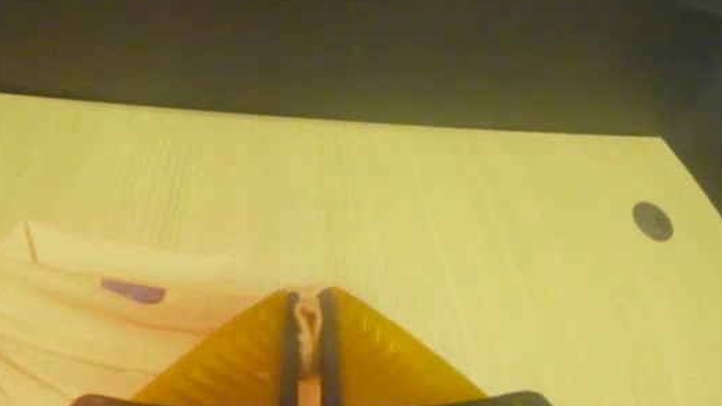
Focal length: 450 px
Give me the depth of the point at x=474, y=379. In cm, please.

About 24.7 centimetres

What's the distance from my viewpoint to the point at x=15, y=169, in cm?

About 25.9 centimetres

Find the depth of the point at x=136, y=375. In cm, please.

About 19.6 centimetres

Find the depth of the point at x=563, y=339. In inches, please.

About 10.8 inches

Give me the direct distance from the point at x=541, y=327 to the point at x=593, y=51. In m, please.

About 0.264 metres

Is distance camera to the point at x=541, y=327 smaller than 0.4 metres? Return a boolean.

True

